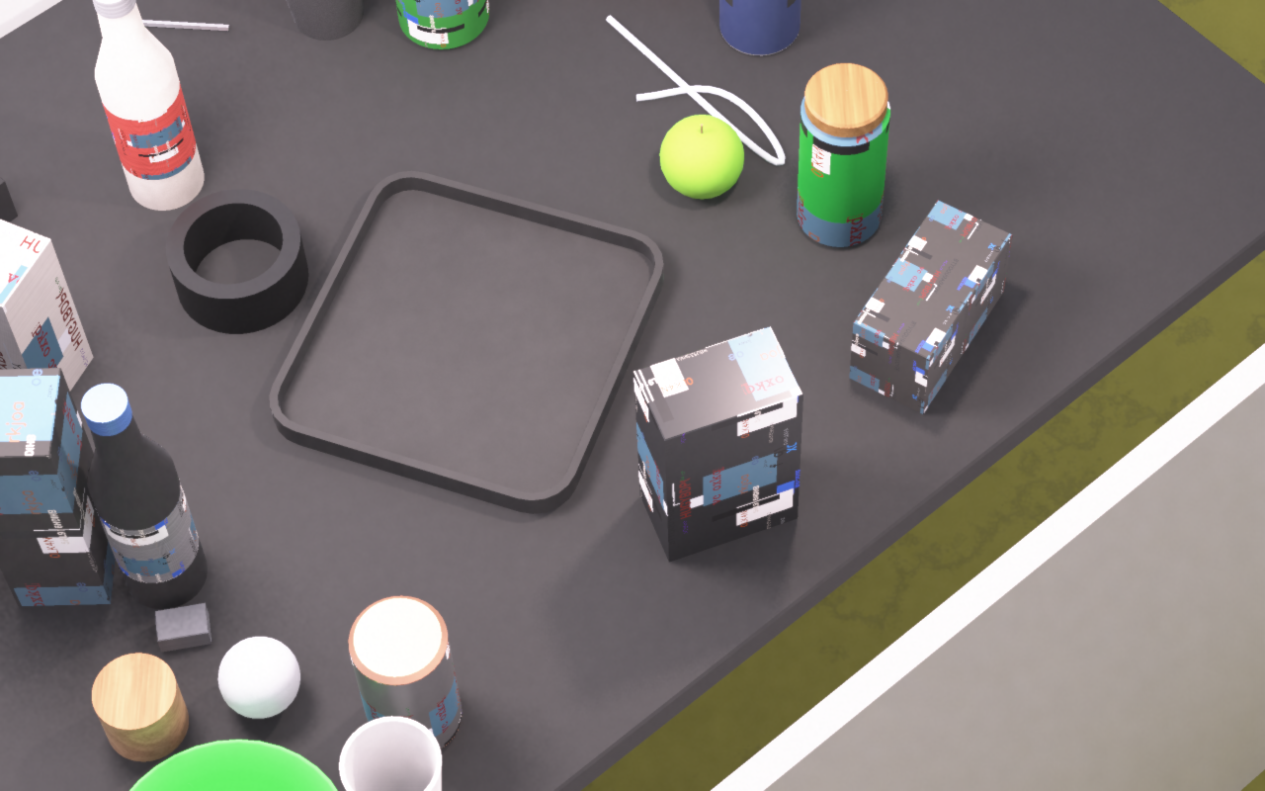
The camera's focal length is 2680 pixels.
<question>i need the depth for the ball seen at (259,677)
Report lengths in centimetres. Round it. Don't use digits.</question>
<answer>One hundred eighty-four centimetres</answer>
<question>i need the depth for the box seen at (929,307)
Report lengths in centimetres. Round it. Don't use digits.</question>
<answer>One hundred ninety-six centimetres</answer>
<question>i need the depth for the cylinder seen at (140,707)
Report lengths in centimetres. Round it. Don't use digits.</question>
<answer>One hundred eighty-three centimetres</answer>
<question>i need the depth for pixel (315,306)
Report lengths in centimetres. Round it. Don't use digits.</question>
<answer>Two hundred four centimetres</answer>
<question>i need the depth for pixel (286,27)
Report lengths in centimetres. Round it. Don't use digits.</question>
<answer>Two hundred twenty-two centimetres</answer>
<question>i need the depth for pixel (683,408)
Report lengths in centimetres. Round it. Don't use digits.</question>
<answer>One hundred eighty-one centimetres</answer>
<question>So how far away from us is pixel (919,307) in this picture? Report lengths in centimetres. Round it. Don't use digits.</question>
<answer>One hundred ninety-six centimetres</answer>
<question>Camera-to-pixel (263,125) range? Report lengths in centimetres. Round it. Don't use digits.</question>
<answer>Two hundred sixteen centimetres</answer>
